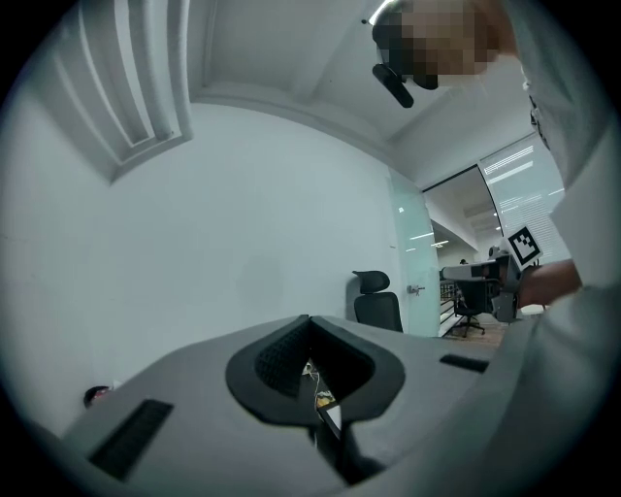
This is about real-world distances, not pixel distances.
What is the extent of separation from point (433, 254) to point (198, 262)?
2353 millimetres

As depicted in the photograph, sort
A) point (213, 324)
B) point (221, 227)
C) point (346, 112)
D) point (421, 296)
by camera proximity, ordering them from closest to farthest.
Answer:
point (213, 324)
point (221, 227)
point (421, 296)
point (346, 112)

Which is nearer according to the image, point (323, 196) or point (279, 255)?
point (279, 255)

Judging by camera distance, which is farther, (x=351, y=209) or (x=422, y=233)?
(x=422, y=233)

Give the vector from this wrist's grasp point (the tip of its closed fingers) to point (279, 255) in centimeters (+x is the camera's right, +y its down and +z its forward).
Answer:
(-18.9, 0.1, 75.0)

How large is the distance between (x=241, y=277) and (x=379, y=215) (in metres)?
1.291

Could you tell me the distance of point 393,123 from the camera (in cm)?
177.4

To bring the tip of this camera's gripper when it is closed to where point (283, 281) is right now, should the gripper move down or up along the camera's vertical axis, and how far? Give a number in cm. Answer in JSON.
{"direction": "down", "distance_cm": 15.3}

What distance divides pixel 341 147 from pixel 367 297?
1.444 m

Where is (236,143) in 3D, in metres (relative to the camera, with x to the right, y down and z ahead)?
(-0.545, -0.764, 0.881)

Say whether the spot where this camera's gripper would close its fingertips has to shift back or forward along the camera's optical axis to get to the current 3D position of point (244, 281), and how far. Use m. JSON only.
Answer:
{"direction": "forward", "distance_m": 0.635}

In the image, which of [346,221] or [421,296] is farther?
[421,296]

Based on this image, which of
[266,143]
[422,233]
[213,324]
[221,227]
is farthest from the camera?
[422,233]

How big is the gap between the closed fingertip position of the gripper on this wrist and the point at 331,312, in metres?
0.901

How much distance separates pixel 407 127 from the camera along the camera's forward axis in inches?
69.57

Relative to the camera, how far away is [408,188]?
1.666 meters

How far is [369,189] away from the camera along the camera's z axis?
1.350 meters

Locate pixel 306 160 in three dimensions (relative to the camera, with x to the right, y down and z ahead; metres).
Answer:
(-0.034, -0.707, 1.101)

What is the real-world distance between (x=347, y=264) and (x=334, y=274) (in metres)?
0.140

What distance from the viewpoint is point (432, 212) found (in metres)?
2.377

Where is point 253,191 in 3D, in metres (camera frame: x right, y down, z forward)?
(-0.361, -0.352, 0.870)

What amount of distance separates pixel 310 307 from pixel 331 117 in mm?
2254

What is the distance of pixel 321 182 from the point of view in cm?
111.4

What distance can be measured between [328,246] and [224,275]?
26.60 inches

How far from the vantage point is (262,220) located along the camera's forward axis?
33.81 inches

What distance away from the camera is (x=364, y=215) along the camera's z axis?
123.7cm

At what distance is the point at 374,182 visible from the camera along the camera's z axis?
1.421 metres
